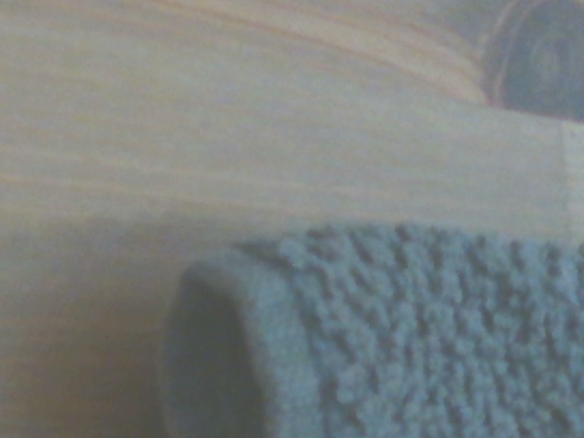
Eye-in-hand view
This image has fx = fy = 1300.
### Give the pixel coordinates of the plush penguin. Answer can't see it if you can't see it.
can't see it

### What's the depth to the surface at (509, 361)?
14.8 centimeters

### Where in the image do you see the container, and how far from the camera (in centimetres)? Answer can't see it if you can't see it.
can't see it

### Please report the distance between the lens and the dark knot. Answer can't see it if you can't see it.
21.3 centimeters

